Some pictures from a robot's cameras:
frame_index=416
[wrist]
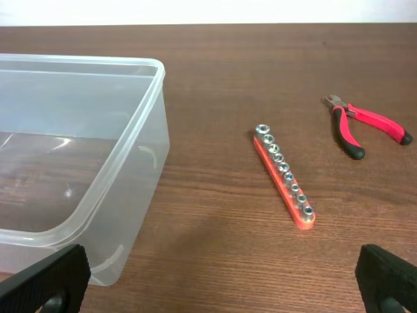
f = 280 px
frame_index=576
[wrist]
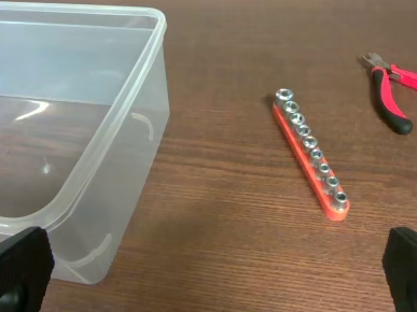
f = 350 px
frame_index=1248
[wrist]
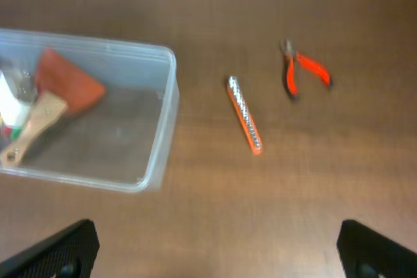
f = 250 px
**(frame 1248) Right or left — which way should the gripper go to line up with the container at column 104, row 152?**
left

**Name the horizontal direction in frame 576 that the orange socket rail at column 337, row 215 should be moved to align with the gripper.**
left

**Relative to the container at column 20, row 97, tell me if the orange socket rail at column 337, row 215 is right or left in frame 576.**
right

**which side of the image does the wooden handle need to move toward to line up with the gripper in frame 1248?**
right

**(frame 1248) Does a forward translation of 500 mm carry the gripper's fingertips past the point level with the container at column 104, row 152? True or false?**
true

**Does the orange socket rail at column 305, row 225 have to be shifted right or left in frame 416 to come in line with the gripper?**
left

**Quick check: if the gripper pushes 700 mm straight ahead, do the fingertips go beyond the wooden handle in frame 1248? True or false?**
true

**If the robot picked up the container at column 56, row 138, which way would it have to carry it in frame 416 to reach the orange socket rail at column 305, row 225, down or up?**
down

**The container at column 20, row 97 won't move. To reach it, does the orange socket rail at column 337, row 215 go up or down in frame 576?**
up

